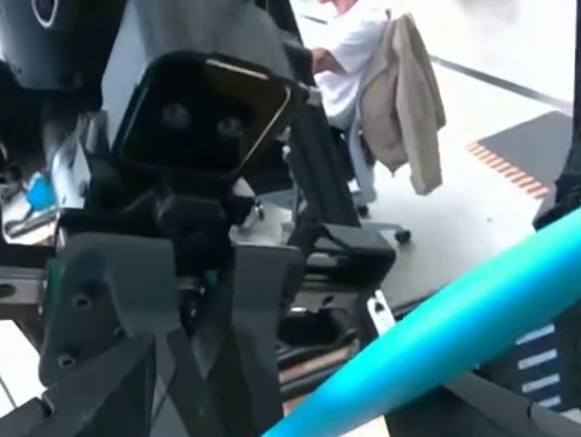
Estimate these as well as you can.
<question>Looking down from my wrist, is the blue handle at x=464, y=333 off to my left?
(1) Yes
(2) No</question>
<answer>(2)</answer>
